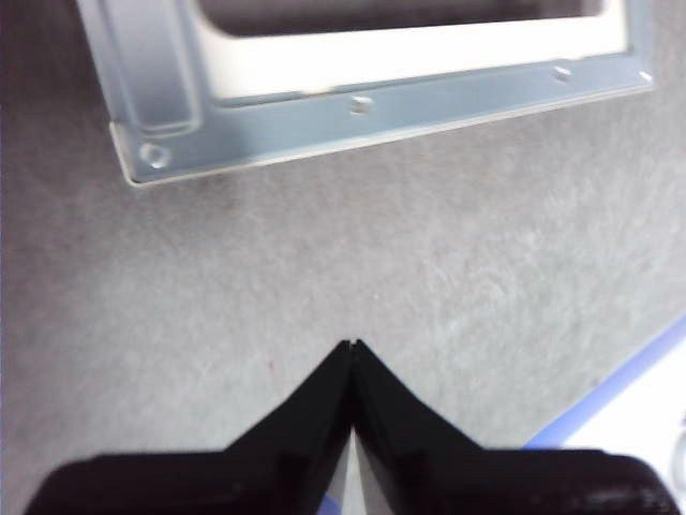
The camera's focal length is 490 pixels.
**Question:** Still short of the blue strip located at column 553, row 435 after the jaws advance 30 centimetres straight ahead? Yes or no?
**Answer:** No

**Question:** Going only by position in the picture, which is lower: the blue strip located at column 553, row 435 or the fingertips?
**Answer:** The blue strip located at column 553, row 435

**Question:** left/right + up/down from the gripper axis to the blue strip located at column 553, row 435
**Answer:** Right: 15.4 centimetres; down: 18.6 centimetres

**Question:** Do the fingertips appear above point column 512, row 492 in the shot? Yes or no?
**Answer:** Yes

